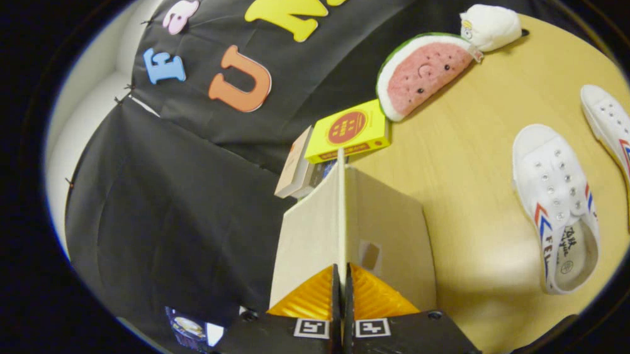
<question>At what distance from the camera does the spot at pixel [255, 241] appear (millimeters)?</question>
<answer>970</answer>
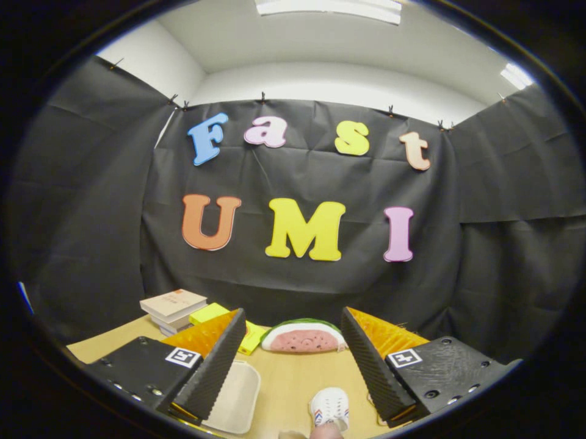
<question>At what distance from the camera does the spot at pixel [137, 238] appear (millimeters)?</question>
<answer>851</answer>
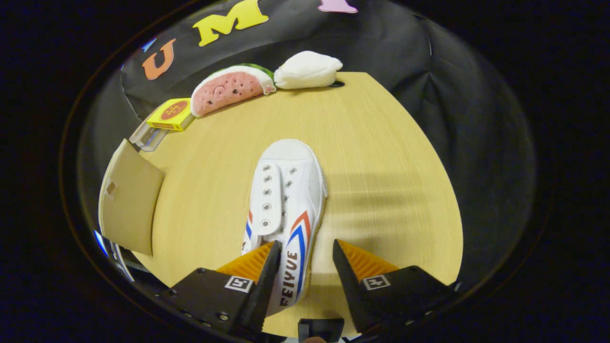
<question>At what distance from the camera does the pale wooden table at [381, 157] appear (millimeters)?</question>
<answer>197</answer>
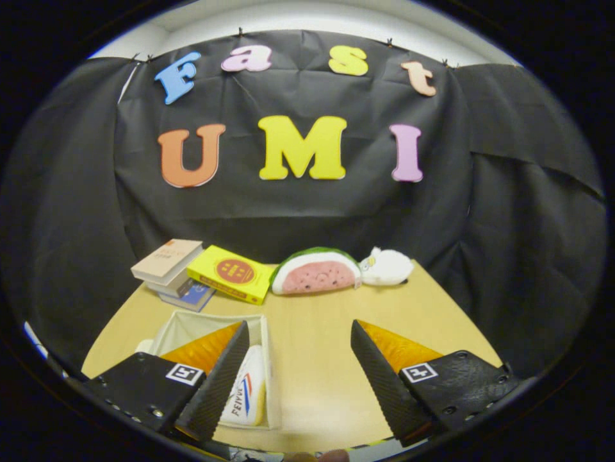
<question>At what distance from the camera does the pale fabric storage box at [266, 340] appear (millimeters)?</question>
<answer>285</answer>
